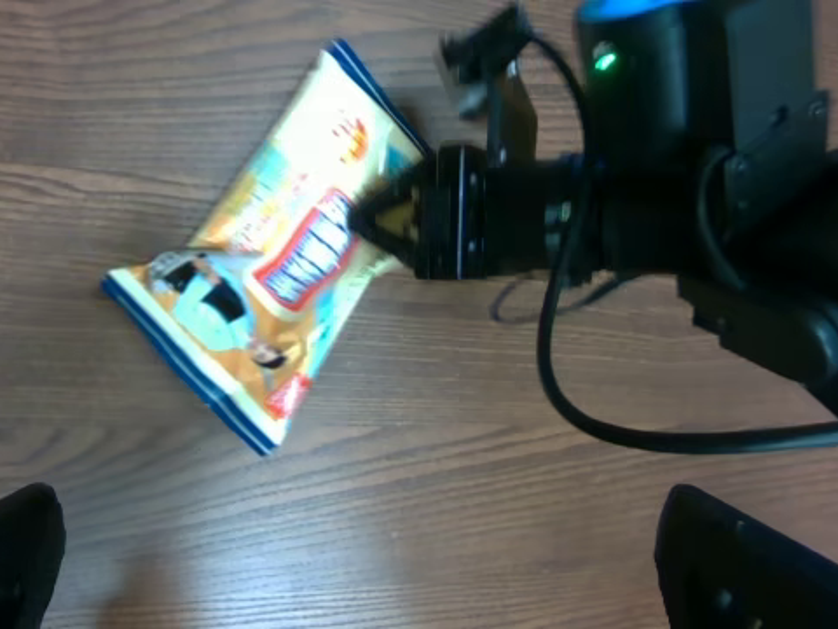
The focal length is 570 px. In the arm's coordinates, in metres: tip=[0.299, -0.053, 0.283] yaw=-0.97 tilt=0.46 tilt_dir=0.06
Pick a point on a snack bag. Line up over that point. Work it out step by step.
Snack bag: at (240, 303)
Spot straight below the gripper: (240, 343)
Gap right in the image ≈ 0.000 m
Gap up in the image ≈ 0.024 m
Image right, in the arm's axes = (cos(yaw), sin(yaw)) = (cos(-0.97), sin(-0.97)) = (0.565, -0.825)
Image up, in the arm's axes = (-sin(yaw), cos(yaw)) = (0.825, 0.565)
Move = gap right × image right + gap up × image up = 0.000 × (0.565, -0.825) + 0.024 × (0.825, 0.565) = (0.020, 0.014) m
New position = tip + move = (0.299, -0.053) + (0.020, 0.014) = (0.319, -0.039) m
Distance to move = √(0.020² + 0.014²) = 0.024 m
Lined up before moving (within 0.02 m)? 0.024 ≥ 0.02, so no
